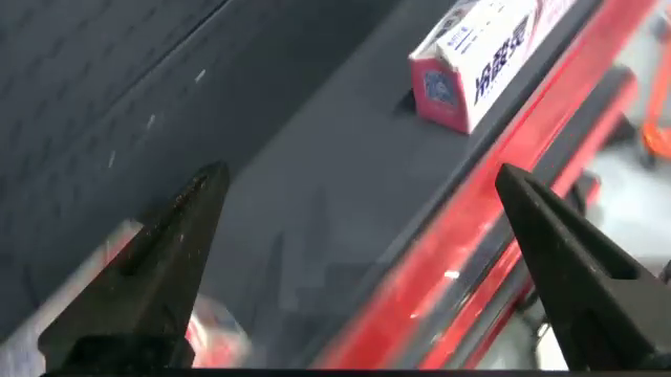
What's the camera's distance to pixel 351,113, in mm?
277 mm

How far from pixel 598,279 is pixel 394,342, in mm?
144 mm

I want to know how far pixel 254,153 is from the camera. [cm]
28.6 cm

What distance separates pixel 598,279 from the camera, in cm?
7.8 cm

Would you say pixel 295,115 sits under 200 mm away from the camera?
no

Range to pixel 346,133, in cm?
26.9 cm

